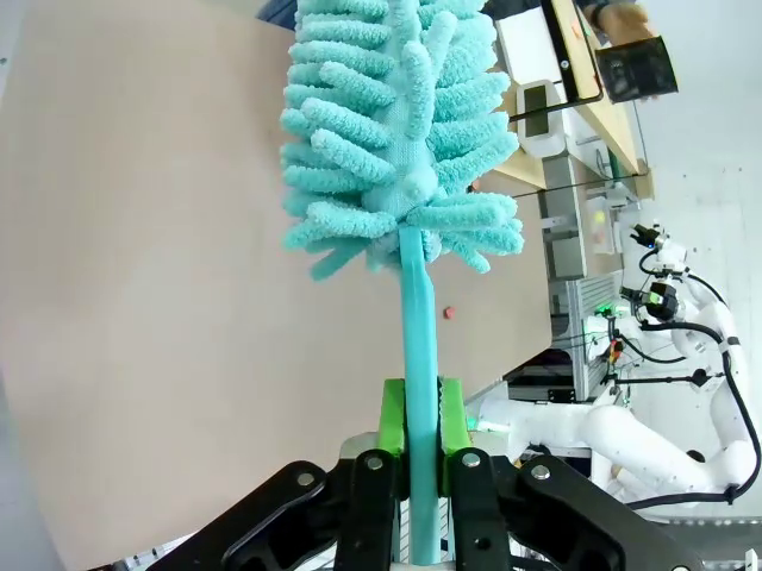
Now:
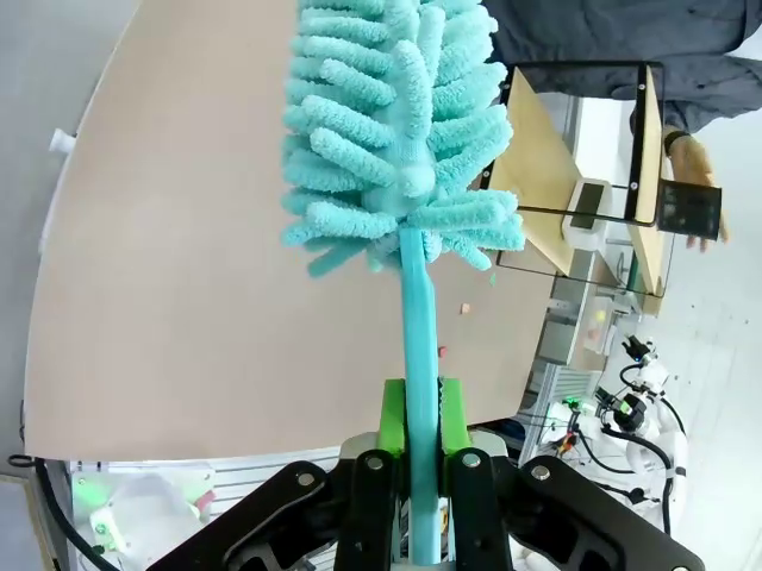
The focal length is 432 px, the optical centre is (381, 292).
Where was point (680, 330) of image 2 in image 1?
[681, 202]
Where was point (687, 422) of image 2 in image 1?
[722, 289]
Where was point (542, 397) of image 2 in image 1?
[573, 317]
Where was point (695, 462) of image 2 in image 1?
[744, 325]
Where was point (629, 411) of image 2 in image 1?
[660, 299]
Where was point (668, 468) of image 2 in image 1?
[720, 342]
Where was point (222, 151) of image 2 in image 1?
[137, 203]
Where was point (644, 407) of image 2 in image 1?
[674, 290]
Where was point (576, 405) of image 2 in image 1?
[609, 311]
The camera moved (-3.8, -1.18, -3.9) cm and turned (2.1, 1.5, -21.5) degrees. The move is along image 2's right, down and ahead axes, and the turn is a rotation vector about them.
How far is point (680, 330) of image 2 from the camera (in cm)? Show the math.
In image 1: (681, 202)
Lens distortion: too large to triangulate
Estimated depth: about 297.0 cm
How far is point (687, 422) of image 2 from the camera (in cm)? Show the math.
In image 1: (722, 289)
Lens distortion: too large to triangulate
Estimated depth: about 278.1 cm
